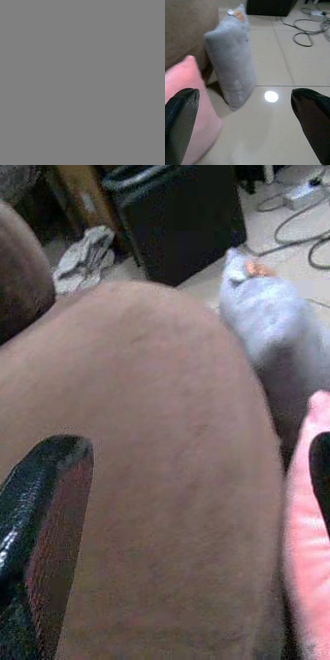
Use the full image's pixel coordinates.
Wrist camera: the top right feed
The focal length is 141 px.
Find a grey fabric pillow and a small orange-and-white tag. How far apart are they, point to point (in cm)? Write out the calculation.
Grey fabric pillow: at (229, 58), depth ≈ 49.8 cm
Small orange-and-white tag: at (235, 12), depth ≈ 52.2 cm
Gap in the image plane ≈ 17.6 cm
Depth gap = 52.2 - 49.8 = 2.4 cm
Distance = √(gap in the image plane² + depth gap²) = √(17.6² + 2.4²) = 17.8 cm
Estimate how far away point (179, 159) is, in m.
0.071
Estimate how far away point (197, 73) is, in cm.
37.6
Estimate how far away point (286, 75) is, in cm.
82.2
